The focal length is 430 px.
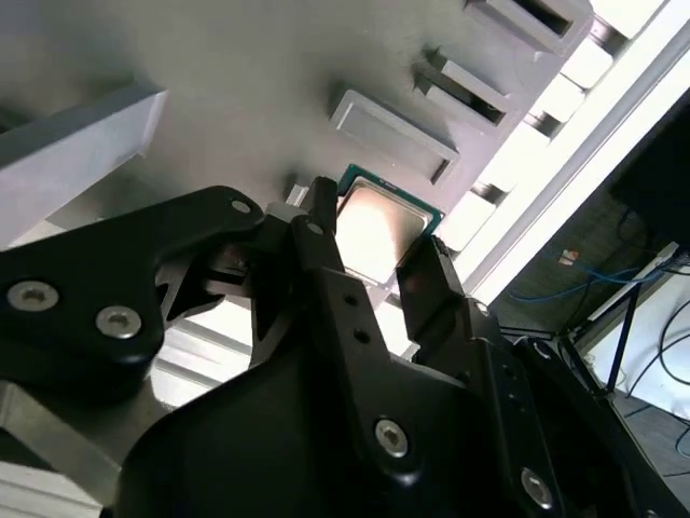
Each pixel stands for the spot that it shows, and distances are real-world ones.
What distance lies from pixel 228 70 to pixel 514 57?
0.392 ft

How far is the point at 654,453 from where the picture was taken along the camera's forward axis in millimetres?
1705

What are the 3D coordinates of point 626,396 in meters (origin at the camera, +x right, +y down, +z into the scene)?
(0.902, 0.445, 1.344)

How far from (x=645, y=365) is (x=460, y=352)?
146.1 centimetres

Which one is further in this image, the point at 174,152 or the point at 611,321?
the point at 611,321

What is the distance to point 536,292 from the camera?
1285 millimetres

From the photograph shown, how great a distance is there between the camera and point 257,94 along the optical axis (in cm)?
18.3

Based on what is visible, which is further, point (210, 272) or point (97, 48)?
point (97, 48)

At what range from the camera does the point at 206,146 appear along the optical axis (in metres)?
0.195

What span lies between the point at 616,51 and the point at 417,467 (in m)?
0.198

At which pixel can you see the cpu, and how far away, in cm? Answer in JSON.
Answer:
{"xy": [377, 221], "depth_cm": 14.6}

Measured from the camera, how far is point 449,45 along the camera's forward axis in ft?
0.567

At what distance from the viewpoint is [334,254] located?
4.19 inches

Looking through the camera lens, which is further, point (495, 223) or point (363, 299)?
point (495, 223)

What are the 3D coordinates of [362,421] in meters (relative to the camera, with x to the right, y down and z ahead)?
(0.003, 0.024, 0.063)

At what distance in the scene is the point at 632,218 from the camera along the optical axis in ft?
3.735

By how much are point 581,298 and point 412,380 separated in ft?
4.610

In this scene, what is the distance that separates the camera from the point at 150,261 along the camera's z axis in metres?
0.079
